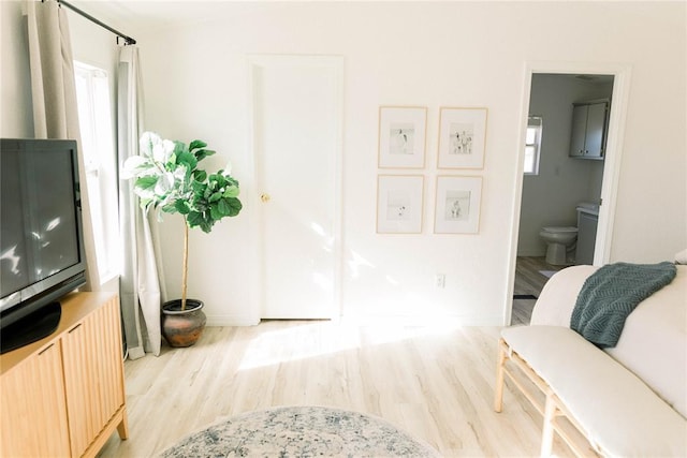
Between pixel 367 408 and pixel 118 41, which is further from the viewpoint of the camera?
pixel 118 41

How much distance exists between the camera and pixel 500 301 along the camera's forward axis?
13.1ft

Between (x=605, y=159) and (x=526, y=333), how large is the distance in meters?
2.14

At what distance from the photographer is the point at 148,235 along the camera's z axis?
3.33m

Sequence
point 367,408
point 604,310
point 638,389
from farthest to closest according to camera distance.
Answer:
point 367,408 > point 604,310 > point 638,389

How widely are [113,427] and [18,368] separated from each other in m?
0.83

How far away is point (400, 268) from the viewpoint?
12.9 feet

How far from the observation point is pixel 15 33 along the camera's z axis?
2.17 m

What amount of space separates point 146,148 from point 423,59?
2.07 metres

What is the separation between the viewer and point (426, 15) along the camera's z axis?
357 cm

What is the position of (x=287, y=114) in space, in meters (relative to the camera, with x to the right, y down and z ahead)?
(-0.44, -0.89, 3.74)

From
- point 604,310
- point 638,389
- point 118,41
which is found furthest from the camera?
point 118,41

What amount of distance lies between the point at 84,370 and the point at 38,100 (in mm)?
1212

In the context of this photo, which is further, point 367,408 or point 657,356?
point 367,408

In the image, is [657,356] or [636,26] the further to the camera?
[636,26]

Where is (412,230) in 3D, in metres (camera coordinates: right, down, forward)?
(0.55, 0.01, 3.87)

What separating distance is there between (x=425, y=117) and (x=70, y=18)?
7.83ft

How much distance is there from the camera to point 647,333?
209 cm

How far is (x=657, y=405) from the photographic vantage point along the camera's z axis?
5.85 ft

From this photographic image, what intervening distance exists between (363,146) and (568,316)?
1.90m

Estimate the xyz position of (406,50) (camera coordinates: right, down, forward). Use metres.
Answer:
(0.47, -1.33, 3.62)

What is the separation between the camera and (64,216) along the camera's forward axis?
2129 mm

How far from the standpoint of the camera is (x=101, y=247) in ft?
10.5
